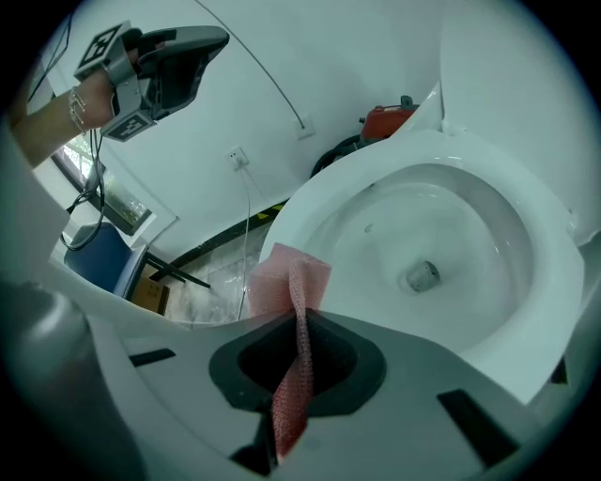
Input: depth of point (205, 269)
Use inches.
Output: Somewhere near 33.0 in.
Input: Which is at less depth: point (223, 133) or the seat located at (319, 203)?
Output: That's the seat located at (319, 203).
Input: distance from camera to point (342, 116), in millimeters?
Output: It's roughly 533 mm from the lens.
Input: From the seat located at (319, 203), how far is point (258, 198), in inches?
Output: ~26.3 in
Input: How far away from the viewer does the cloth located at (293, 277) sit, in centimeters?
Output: 11.0 cm or so.
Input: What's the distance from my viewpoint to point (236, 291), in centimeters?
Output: The depth is 67.1 cm.
